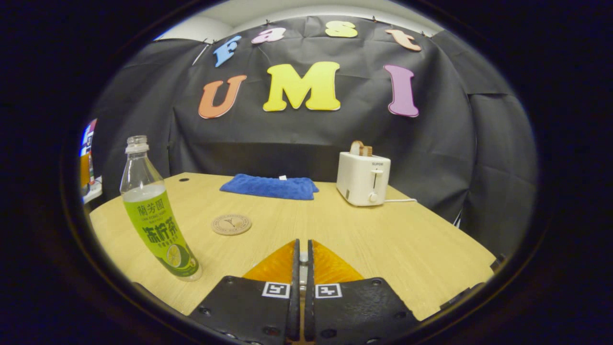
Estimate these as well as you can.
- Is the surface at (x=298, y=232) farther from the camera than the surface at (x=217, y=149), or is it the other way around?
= surface at (x=217, y=149)
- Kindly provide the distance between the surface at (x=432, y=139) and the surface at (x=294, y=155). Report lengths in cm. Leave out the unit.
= 65.2
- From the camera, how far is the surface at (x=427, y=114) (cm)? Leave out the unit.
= 47.9
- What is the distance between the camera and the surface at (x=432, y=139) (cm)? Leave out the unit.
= 50.9
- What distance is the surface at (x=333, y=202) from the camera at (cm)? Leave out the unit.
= 45.4
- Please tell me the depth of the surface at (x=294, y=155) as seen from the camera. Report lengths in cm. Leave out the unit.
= 64.5
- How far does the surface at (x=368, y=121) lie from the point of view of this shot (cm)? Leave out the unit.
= 56.1
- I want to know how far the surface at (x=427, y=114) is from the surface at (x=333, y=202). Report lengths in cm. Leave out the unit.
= 62.9
